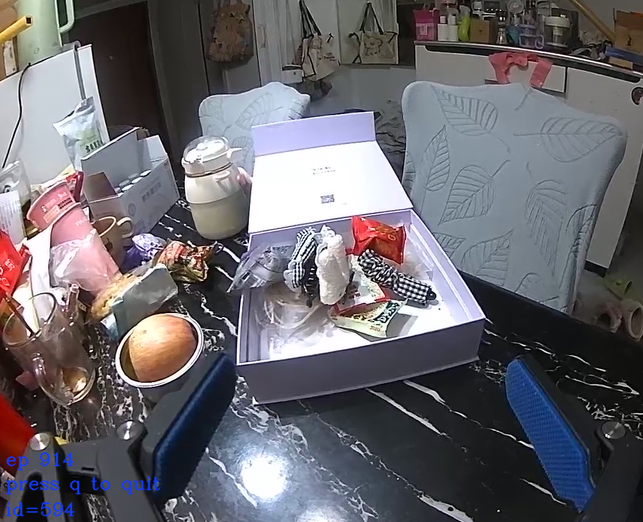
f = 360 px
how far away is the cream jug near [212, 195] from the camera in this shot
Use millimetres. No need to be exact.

520 mm

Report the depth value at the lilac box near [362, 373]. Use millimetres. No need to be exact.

302 mm

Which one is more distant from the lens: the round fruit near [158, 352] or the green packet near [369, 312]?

the green packet

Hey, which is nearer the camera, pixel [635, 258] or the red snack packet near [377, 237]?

the red snack packet near [377, 237]

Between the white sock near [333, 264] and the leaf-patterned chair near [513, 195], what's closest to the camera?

the white sock

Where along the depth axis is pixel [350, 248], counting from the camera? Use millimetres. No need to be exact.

487 mm

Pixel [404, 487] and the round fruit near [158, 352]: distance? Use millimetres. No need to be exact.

236 mm

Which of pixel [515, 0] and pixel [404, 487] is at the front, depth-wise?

pixel [404, 487]

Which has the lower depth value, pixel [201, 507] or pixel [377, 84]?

pixel [201, 507]

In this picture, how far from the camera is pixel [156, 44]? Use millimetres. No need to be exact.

2935 mm

